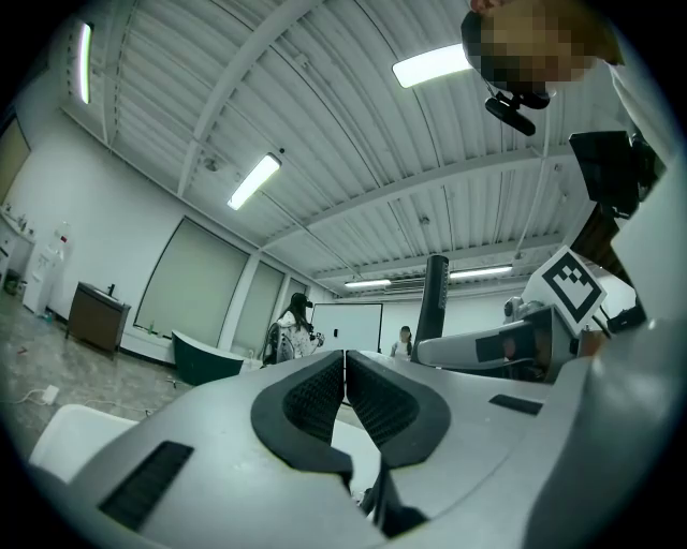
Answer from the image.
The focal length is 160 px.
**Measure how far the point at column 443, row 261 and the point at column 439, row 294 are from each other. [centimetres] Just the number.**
4.6

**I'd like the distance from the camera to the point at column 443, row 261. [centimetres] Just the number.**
18.8

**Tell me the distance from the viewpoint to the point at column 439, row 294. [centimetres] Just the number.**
17.3

